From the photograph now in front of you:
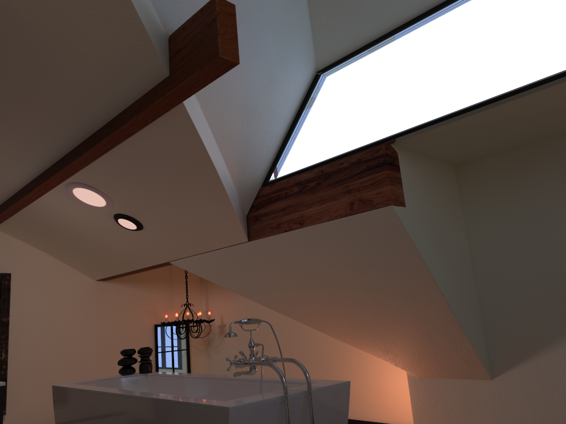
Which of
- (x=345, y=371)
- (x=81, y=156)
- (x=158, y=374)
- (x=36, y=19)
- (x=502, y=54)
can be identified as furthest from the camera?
(x=345, y=371)

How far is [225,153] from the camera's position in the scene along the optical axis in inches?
118

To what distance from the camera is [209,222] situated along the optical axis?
3.39 m

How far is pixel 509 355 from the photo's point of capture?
2.89m

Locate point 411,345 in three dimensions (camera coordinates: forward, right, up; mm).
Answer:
(3158, 828, -734)

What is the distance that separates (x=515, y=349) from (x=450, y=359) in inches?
15.1

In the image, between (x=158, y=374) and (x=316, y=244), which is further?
(x=158, y=374)

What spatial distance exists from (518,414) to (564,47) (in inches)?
78.6

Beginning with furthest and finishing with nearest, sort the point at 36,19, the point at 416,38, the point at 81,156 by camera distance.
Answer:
the point at 81,156 → the point at 416,38 → the point at 36,19

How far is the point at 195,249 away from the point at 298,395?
179 centimetres

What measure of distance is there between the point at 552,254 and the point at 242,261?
202 centimetres

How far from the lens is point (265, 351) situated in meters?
5.24

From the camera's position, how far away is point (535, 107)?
93.1 inches

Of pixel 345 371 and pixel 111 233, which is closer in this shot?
pixel 111 233

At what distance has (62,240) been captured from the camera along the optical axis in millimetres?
4531

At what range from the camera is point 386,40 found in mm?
2786

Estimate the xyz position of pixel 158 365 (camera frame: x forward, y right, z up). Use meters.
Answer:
(5.60, -1.42, -1.53)

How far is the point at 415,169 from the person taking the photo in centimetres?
287

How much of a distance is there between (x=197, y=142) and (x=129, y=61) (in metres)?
0.56

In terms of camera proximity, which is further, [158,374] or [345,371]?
[345,371]

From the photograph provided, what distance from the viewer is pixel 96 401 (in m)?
2.99

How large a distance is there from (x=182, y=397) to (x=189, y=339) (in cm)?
356

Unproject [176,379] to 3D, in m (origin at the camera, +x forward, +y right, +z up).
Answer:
(3.64, -0.80, -1.10)
